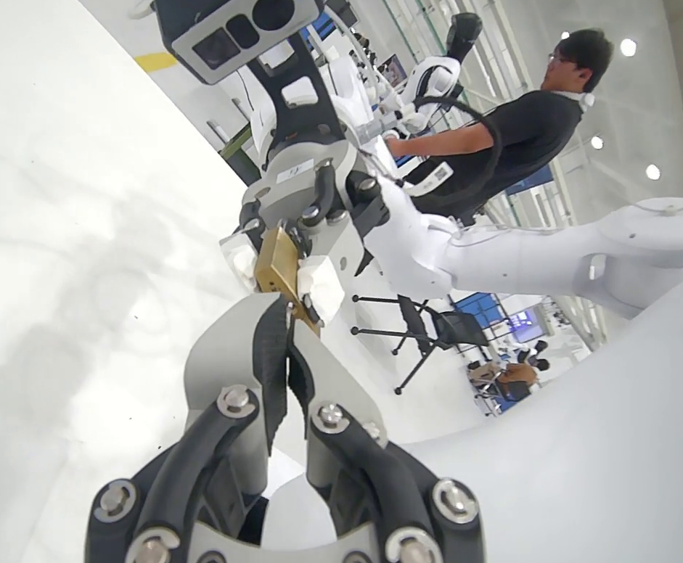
Tell me the distance between the camera and the brass padlock seen at [276, 261]. Answer in centimeters. Tell me briefly. Answer: Depth: 13.4 centimetres.
So how far away from us is the spot at [154, 304] in this picture? Answer in centimeters. Answer in a sentence. Answer: The spot at [154, 304] sits about 34.1 centimetres away.
Of the spot at [189, 219] and the spot at [255, 364], which has the smaller depth? Answer in a sentence. Answer: It looks like the spot at [255, 364] is nearer.
If you measured from the camera, would the spot at [557, 340] or the spot at [655, 350] be closer? Answer in a sentence. Answer: That's the spot at [655, 350].
Estimate the camera's range to the spot at [12, 434]. Answer in centimeters. Answer in a sentence. Answer: Its depth is about 17.8 centimetres.
Does the spot at [201, 551] sit beyond the 10 centimetres mark from the camera? Answer yes or no. Answer: No.
Say how far the spot at [201, 551] is from the brass padlock seen at [276, 261]. Answer in centimeters. Tell me briefly. Answer: Around 9.9 centimetres, point to point.
